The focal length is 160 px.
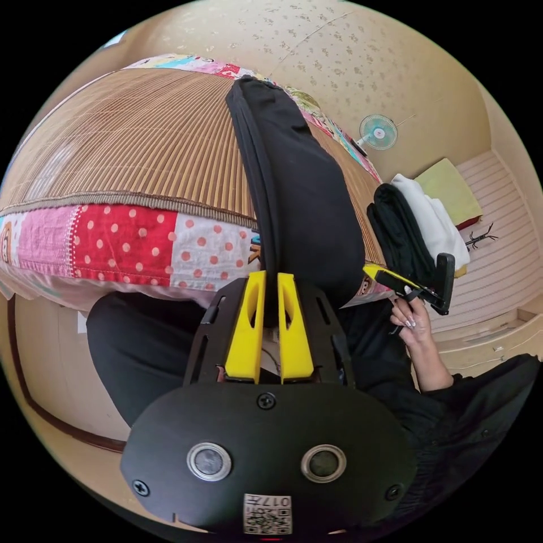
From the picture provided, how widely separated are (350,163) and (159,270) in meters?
1.096

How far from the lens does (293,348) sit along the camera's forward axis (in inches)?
2.78

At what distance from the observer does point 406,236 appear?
45.1 centimetres

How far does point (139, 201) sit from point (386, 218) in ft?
2.249

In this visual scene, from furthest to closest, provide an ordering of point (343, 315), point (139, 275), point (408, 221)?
point (343, 315)
point (408, 221)
point (139, 275)

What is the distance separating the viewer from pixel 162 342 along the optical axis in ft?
0.560

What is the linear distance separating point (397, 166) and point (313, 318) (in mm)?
2727

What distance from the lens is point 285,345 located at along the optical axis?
72 millimetres

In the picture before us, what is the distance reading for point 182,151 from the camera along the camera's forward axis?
0.556 feet

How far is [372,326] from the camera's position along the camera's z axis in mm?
503

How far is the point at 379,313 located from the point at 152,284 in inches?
26.64

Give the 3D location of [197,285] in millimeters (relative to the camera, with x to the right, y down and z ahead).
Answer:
(-92, 9, 183)

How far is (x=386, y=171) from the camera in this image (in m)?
1.589

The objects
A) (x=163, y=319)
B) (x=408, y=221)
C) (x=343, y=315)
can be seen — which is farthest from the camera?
(x=343, y=315)

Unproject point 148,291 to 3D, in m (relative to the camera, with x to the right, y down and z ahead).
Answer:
(-0.153, 0.017, 0.162)

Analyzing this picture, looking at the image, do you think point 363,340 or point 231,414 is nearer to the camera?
point 231,414

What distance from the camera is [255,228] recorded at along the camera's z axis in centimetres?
20.7

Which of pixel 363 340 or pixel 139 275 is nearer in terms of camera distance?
pixel 139 275

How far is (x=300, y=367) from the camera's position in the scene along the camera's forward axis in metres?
0.063

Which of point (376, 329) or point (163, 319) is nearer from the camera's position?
point (163, 319)

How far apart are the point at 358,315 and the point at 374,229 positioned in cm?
34.6

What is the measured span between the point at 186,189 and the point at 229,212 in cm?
6.3

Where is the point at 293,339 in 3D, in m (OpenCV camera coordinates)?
(0.010, 0.030, 0.075)
